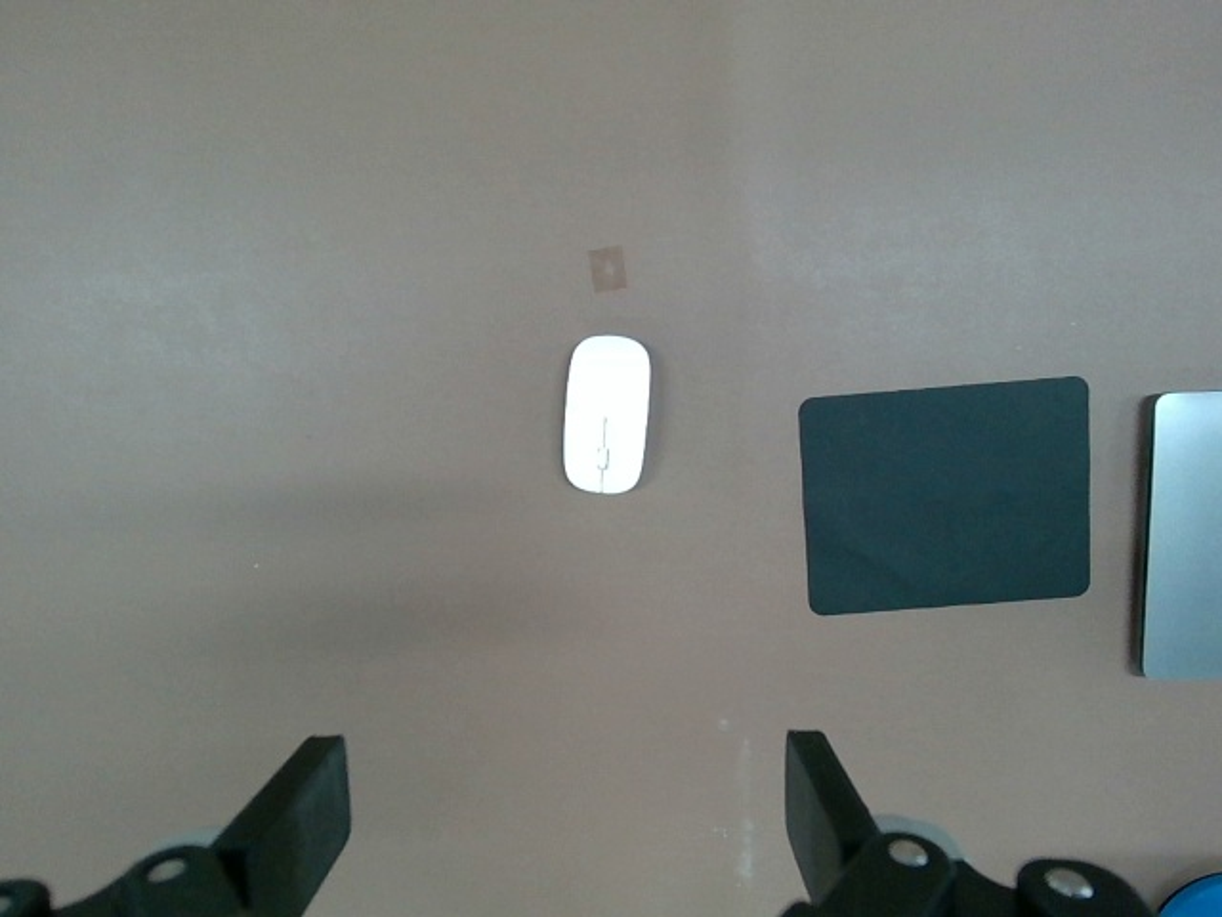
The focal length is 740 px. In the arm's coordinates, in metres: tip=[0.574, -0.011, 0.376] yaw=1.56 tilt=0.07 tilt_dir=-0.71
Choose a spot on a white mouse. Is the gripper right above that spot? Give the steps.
White mouse: pixel (608, 371)
Where the gripper would land: (625, 480)
Gap right in the image ≈ -0.011 m
Gap up in the image ≈ 0.078 m
Image right, in the arm's axes = (cos(yaw), sin(yaw)) = (cos(1.56), sin(1.56)) = (0.011, 1.000)
Image up, in the arm's axes = (-sin(yaw), cos(yaw)) = (-1.000, 0.011)
Move = gap right * image right + gap up * image up = -0.011 * (0.011, 1.000) + 0.078 * (-1.000, 0.011) = (-0.078, -0.010) m
Goal = tip + move = (0.574, -0.011) + (-0.078, -0.010) = (0.496, -0.021) m
Distance to move = sqrt((-0.078)^2 + (-0.010)^2) = 0.079 m
Lined up (within 0.02 m)? 0.079 >= 0.02, so no
